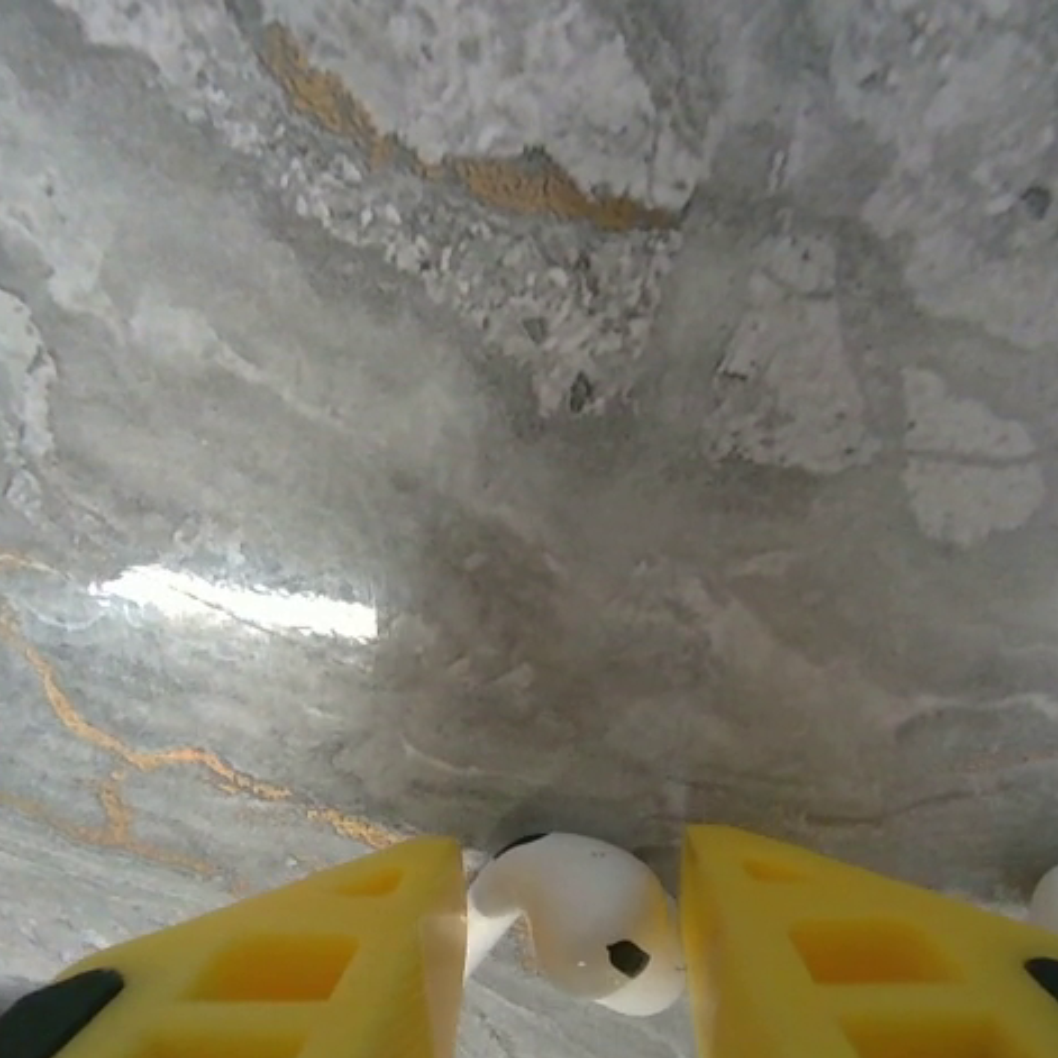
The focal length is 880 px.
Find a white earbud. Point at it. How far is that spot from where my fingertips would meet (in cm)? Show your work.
Where the fingertips would meet: at (573, 871), depth ~ 9.4 cm
White earbud: at (596, 908), depth ~ 9.2 cm
Forward = object depth - fingertip depth = 9.2 - 9.4 = -0.2 cm
Right of the fingertips ~ 0.2 cm
Down from the fingertips ~ 0.3 cm
Distance = sqrt(forward**2 + right**2 + down**2) = sqrt((-0.2)**2 + 0.2**2 + 0.3**2) = 0.4 cm
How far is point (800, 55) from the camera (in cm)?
6.6
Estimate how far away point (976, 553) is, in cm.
7.9
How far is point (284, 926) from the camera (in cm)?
7.2
